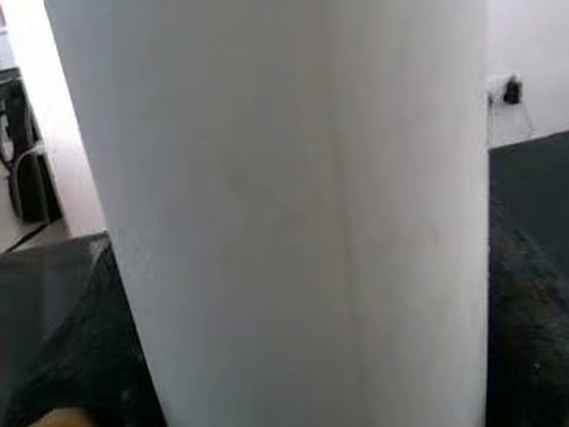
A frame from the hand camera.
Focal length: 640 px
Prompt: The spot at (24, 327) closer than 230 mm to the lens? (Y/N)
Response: N

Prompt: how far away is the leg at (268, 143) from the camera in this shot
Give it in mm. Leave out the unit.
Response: 56

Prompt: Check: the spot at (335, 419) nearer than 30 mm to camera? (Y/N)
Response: N

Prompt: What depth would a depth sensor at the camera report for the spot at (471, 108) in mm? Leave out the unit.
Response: 64

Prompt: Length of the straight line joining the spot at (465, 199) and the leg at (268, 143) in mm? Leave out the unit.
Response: 20

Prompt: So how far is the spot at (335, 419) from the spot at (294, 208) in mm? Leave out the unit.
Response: 19

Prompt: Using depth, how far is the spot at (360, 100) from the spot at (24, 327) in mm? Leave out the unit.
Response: 348

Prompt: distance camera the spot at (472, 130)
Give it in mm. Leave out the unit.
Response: 64

